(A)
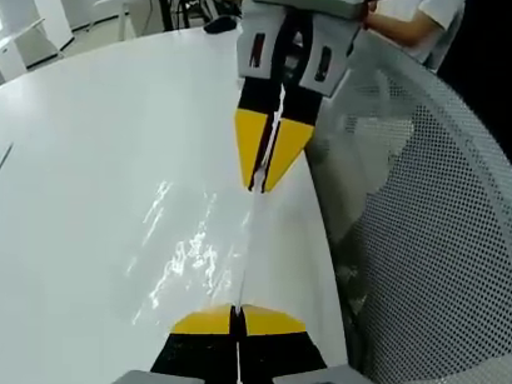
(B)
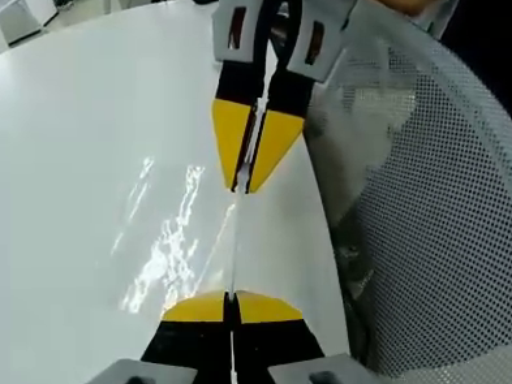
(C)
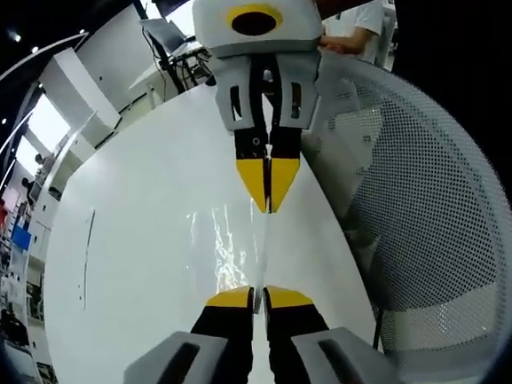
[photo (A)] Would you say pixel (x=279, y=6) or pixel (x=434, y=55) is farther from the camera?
Pixel (x=434, y=55)
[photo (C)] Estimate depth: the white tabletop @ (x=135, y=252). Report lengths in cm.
29.1 cm
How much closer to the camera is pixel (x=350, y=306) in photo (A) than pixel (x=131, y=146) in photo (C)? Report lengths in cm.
29.2 cm
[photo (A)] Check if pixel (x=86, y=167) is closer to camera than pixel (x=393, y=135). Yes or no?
No
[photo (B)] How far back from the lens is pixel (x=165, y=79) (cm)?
39.6 cm
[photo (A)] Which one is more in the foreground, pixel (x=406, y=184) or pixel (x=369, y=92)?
Pixel (x=406, y=184)
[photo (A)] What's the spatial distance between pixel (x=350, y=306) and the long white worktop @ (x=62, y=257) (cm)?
33.0 cm
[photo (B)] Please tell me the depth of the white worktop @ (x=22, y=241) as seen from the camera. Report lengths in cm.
24.4 cm
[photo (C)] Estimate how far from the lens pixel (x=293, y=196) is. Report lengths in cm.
27.1 cm
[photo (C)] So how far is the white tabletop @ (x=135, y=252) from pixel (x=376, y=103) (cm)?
45.1 cm
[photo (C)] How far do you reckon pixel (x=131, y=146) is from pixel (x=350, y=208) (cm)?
66.1 cm
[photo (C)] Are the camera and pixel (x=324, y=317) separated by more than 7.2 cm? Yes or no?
Yes
